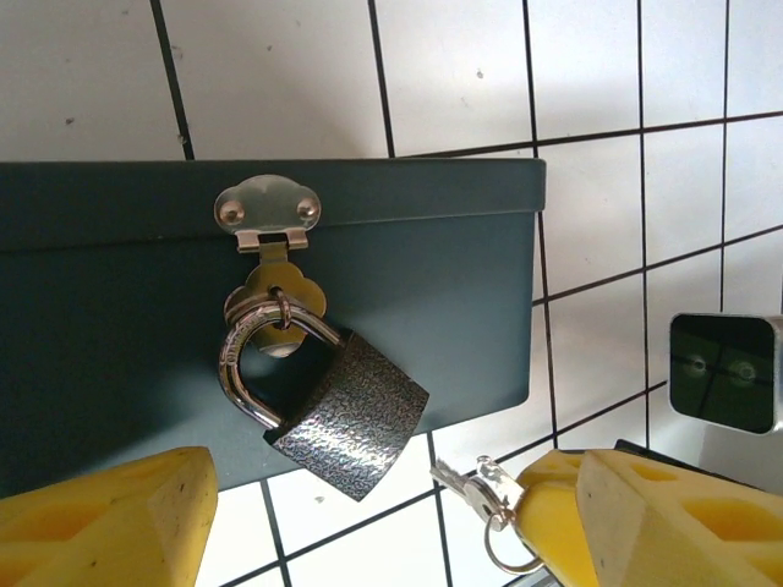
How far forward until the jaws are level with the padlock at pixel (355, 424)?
0.6 in

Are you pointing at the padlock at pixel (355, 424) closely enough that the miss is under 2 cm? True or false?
true

